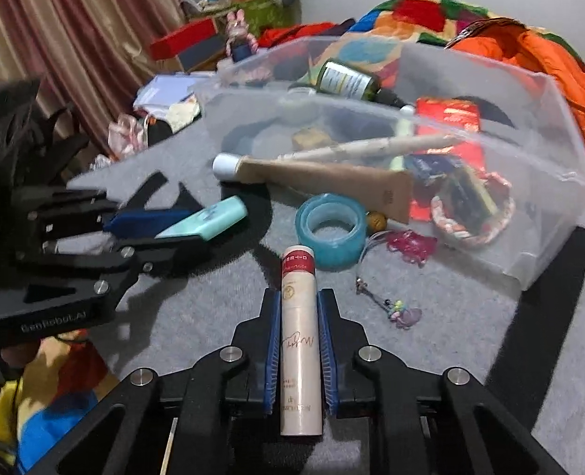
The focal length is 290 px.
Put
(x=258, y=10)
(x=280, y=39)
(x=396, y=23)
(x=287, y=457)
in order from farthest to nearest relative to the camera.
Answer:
(x=258, y=10)
(x=280, y=39)
(x=396, y=23)
(x=287, y=457)

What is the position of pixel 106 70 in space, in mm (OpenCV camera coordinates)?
(-1162, -1018, 1295)

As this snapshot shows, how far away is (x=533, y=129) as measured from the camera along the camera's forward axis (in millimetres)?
175

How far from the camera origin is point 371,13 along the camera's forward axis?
62.8cm

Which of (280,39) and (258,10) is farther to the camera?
(258,10)

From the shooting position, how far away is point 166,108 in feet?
2.541

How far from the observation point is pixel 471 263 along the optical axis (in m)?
0.139

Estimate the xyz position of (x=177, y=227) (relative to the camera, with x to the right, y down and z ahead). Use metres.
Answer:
(-0.070, -0.006, 0.167)

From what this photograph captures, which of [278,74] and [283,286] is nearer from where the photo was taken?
[283,286]

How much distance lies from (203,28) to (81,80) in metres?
0.895

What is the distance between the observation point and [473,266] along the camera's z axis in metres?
0.138

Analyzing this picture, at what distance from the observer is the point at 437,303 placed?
0.129 m

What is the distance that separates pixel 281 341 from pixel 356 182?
91 millimetres

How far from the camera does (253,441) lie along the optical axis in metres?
0.099

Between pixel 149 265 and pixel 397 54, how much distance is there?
0.861ft

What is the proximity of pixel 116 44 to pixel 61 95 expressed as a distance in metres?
0.463

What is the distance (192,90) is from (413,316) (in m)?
0.210

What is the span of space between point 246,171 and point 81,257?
12.1 cm

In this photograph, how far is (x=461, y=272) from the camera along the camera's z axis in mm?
137

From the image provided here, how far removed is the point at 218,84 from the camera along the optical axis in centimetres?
20.9

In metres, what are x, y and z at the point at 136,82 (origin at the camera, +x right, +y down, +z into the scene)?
(-1.010, -0.986, 1.472)

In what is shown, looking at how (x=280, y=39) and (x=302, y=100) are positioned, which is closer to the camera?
(x=302, y=100)

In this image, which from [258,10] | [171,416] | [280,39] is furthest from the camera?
[258,10]
